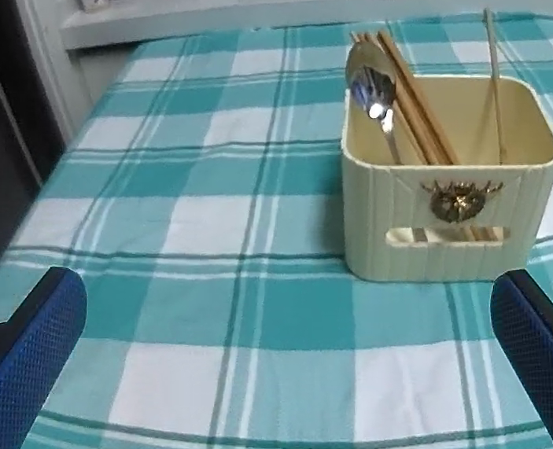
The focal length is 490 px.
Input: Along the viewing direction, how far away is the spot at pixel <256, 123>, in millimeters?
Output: I'd estimate 591 mm.
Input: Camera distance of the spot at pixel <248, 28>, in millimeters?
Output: Depth: 790 mm.
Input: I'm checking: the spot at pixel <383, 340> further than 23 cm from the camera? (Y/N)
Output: Y
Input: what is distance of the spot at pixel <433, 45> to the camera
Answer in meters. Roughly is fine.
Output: Roughly 0.70 m from the viewpoint.
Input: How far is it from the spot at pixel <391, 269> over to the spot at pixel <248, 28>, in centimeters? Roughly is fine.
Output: Around 57 cm, point to point.
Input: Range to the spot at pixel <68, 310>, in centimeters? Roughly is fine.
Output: Roughly 11 cm from the viewpoint.
